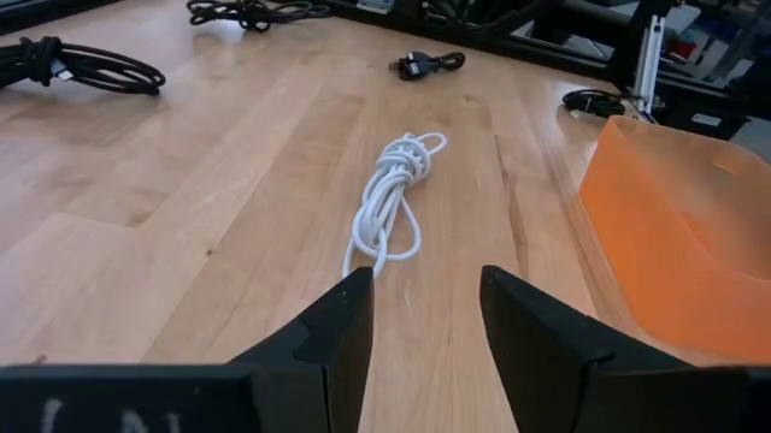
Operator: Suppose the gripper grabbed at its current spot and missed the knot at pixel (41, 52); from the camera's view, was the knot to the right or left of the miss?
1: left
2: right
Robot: 1
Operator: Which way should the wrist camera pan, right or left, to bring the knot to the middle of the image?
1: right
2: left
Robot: 2
